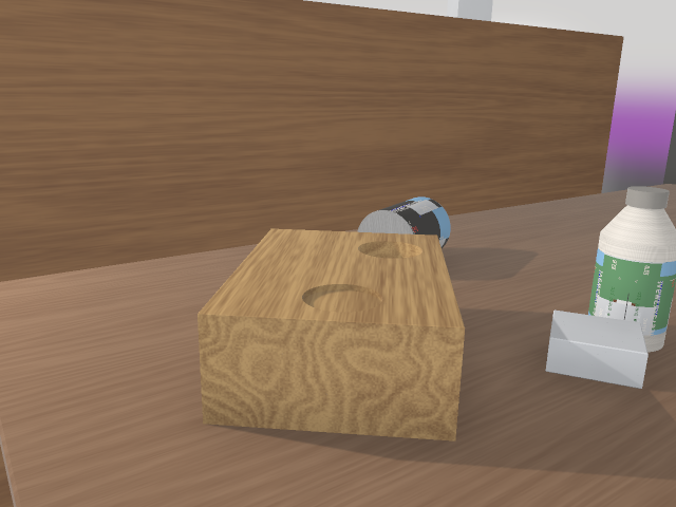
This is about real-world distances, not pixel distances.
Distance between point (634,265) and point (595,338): 74 millimeters
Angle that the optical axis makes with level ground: 16 degrees
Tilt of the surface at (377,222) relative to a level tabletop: 90 degrees
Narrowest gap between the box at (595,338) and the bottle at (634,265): 4 millimeters
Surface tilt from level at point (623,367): 90 degrees
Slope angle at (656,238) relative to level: 55 degrees
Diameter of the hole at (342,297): 52 millimeters
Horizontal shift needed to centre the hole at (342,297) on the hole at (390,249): 124 millimeters
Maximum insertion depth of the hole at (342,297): 4 millimeters
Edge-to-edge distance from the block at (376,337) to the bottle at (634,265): 131 millimeters
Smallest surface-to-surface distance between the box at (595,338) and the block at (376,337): 77 millimeters
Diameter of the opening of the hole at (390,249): 54 millimeters
